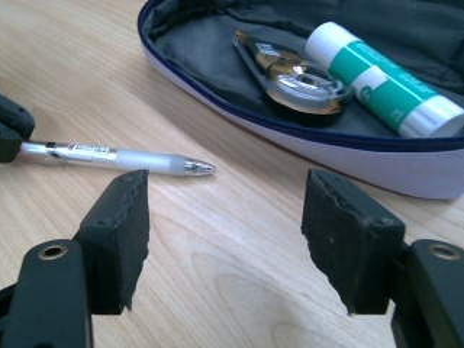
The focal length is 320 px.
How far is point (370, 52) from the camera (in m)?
0.176
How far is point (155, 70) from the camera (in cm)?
23.5
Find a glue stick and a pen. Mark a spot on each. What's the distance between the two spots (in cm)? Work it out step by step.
Glue stick: at (419, 113), depth ≈ 14.9 cm
Pen: at (48, 152), depth ≈ 18.2 cm
Offset in the image plane ≈ 19.3 cm
Depth offset = 18.2 − 14.9 = 3.3 cm
Straight-line distance = √(offset in the image plane² + depth offset²) = √(19.3² + 3.3²) = 19.6 cm
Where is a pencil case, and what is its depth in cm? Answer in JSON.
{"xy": [441, 36], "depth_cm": 18.2}
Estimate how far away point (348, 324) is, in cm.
12.4
